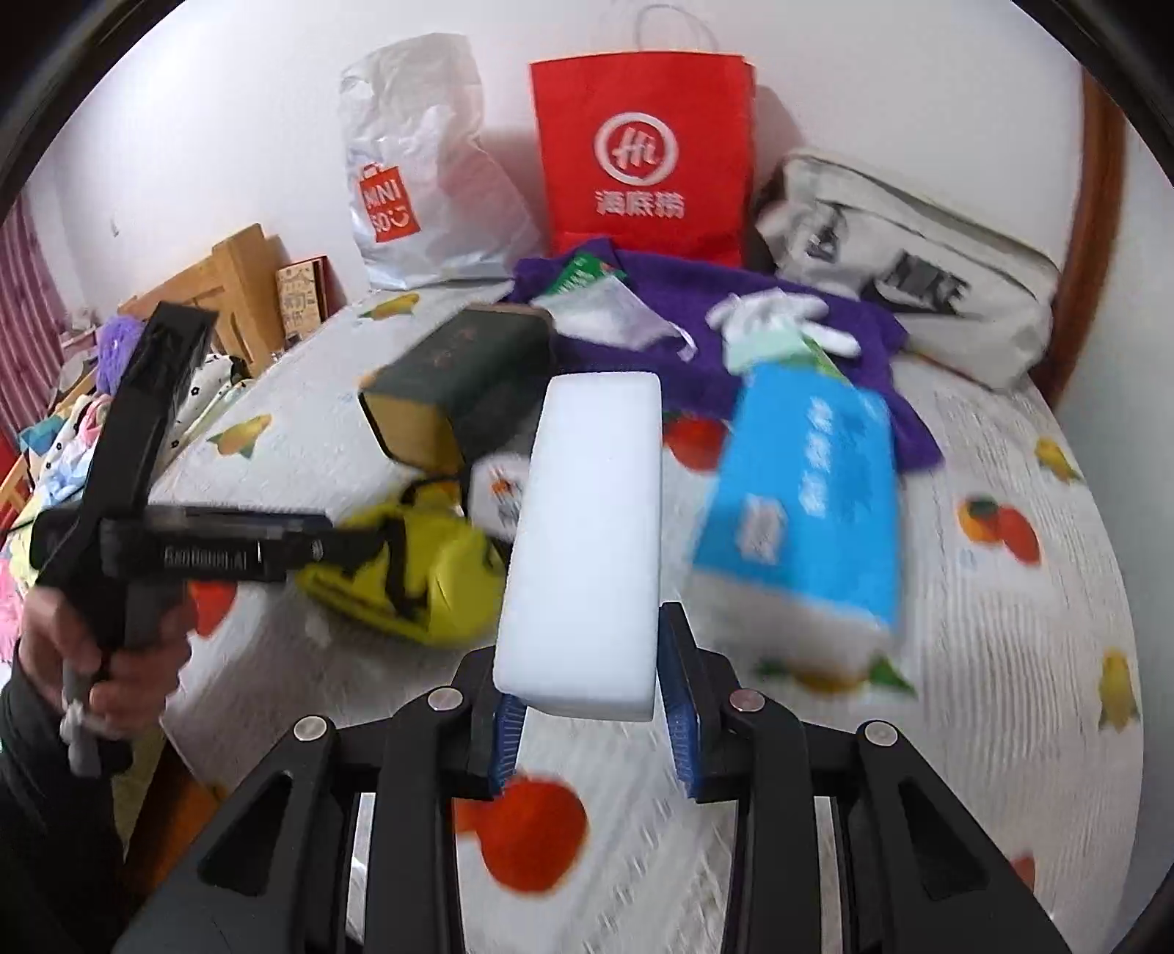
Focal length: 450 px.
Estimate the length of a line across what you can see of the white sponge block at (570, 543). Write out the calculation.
Real size: about 3.0 cm
Edges: (515, 542), (658, 547)
Size in the image = sqrt((658 - 515)^2 + (547 - 542)^2) = 143 px
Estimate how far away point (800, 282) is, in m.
0.39
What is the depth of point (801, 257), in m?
0.38
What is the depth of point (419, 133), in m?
0.33
